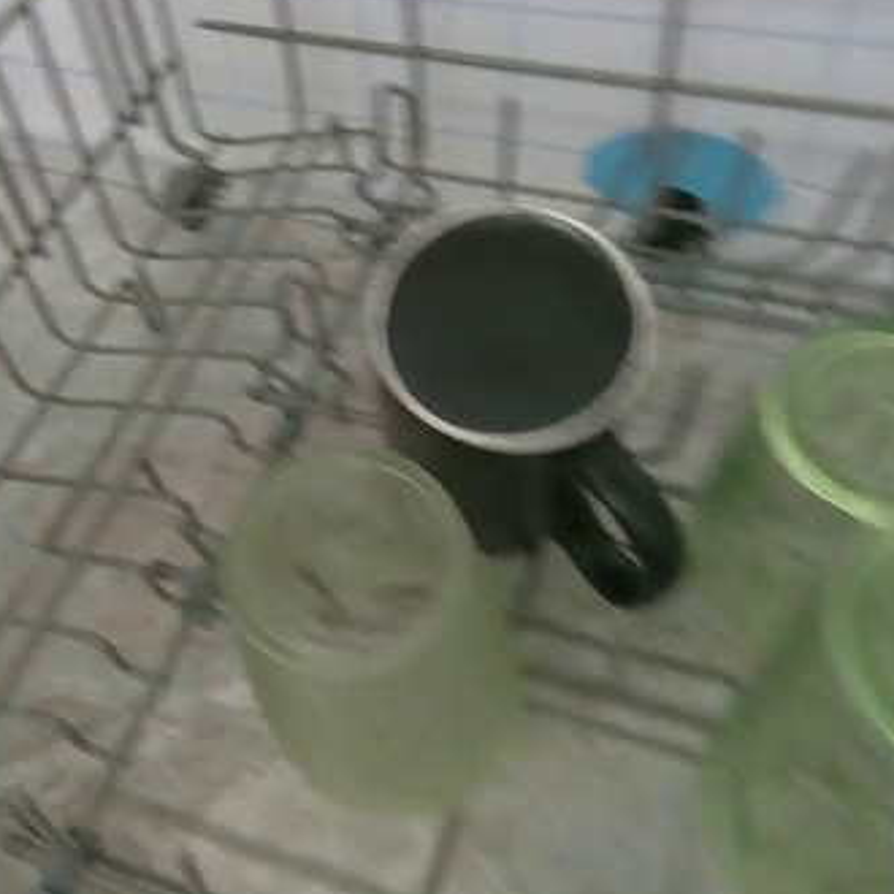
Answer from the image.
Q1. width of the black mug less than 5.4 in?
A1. yes

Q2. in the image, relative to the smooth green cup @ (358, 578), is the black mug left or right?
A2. right

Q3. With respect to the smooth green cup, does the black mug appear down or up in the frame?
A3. up

